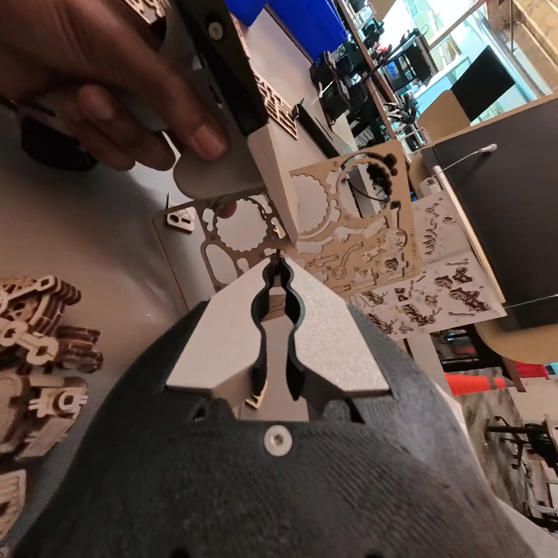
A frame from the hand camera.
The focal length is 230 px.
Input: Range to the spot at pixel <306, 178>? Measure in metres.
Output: Around 0.381 metres.
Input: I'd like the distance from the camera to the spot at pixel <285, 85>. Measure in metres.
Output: 0.476 metres from the camera.
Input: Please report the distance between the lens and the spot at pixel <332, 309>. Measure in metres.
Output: Its depth is about 0.092 metres.
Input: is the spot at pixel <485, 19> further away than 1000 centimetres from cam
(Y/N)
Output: N
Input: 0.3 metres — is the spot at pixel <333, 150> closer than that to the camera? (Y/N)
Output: N
